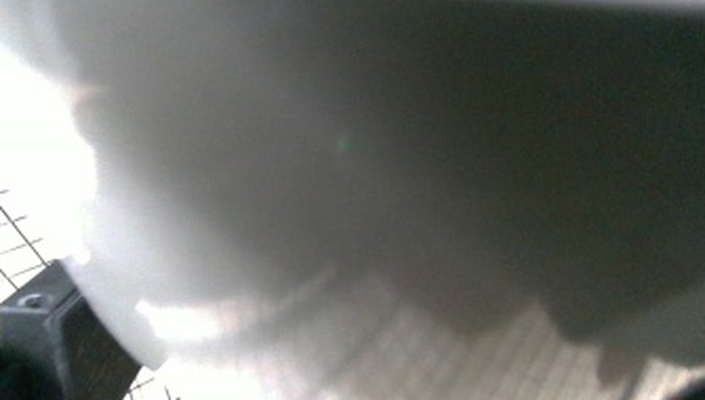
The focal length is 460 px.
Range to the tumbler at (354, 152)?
Approximately 46mm.
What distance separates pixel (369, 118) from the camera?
Approximately 45mm.
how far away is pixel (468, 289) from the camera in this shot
Approximately 53mm.
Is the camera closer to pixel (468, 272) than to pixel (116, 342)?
Yep.
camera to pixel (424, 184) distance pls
Approximately 47mm.
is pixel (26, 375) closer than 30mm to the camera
Nope.
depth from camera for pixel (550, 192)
Approximately 49mm.
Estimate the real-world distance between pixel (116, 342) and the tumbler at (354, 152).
Approximately 55mm.
